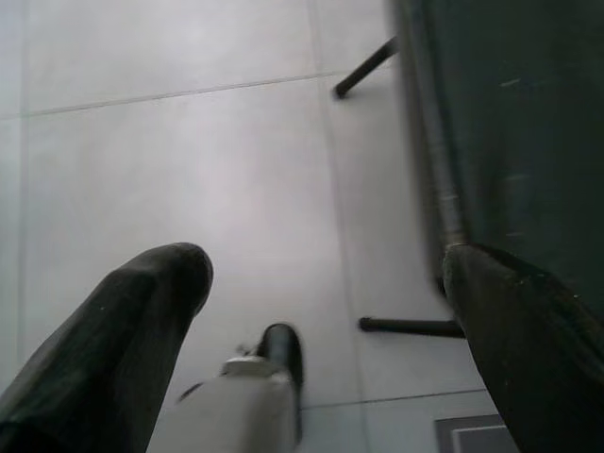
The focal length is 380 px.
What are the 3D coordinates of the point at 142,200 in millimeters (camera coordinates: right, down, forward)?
(-286, -38, 685)

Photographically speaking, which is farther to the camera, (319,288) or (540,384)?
(319,288)

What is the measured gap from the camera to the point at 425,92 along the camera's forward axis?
251 mm

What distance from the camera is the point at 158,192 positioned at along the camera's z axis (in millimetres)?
685

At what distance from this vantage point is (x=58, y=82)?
71.6cm

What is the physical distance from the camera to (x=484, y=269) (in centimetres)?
8.3

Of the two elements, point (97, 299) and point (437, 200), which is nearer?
point (97, 299)

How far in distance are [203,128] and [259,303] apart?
0.327m

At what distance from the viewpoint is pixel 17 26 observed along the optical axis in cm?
73.8

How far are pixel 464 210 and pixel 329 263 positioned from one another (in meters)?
0.428

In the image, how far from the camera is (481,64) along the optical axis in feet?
0.810

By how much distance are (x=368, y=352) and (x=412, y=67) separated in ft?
1.596

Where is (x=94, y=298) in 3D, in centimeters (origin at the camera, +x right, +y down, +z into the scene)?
(-3.6, 1.3, 6.6)

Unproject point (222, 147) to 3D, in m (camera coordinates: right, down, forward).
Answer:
(-0.144, -0.133, 0.687)

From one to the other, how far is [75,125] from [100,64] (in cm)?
12.3

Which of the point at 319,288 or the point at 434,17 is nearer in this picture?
the point at 434,17

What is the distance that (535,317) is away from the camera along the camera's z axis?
66mm

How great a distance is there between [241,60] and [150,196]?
0.296 m

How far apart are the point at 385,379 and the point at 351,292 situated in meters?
0.151

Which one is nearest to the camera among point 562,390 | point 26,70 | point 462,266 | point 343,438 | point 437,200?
point 562,390

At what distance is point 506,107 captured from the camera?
24.2 centimetres

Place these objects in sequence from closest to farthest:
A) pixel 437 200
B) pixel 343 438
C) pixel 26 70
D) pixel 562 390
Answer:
pixel 562 390 < pixel 437 200 < pixel 343 438 < pixel 26 70

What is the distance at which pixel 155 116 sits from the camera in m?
0.699
